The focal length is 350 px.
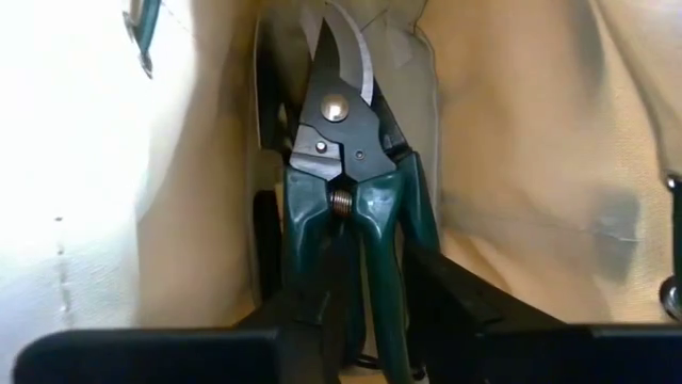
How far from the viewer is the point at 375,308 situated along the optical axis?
5.10 inches

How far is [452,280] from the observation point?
76 mm

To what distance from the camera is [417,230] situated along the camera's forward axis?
0.141 meters

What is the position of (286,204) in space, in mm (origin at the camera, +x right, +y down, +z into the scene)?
(-24, 4, 135)

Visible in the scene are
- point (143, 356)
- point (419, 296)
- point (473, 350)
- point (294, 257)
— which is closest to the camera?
point (143, 356)

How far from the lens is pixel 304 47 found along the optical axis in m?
0.150

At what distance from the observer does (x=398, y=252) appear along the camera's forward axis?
14.3cm

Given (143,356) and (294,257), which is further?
(294,257)

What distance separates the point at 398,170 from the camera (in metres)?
0.141

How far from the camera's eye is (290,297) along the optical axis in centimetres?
6.8

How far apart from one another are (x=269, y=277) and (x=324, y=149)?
0.185 ft

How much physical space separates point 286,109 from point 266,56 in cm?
2.5

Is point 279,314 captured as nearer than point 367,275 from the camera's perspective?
Yes

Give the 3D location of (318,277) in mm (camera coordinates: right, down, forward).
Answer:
(-6, 19, 77)

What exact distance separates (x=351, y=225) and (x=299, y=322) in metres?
0.080

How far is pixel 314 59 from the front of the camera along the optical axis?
14.4 centimetres

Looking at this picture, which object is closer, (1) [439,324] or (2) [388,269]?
(1) [439,324]

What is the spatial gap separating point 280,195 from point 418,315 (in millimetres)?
76

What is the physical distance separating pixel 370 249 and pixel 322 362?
0.241 ft

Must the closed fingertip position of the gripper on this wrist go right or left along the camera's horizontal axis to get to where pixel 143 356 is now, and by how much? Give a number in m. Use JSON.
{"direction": "left", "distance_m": 0.031}

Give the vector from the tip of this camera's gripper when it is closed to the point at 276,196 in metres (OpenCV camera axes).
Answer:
(-0.040, -0.017, 0.034)

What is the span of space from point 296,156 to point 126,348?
0.357 feet

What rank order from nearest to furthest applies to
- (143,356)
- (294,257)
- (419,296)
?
(143,356), (419,296), (294,257)

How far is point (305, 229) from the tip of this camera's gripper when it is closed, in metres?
0.036

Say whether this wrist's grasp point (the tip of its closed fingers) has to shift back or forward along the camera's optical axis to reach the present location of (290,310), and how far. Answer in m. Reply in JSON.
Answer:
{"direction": "back", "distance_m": 0.047}

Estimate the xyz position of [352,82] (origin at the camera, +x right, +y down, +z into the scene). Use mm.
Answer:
(2, -46, 145)

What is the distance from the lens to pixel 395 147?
0.147 meters
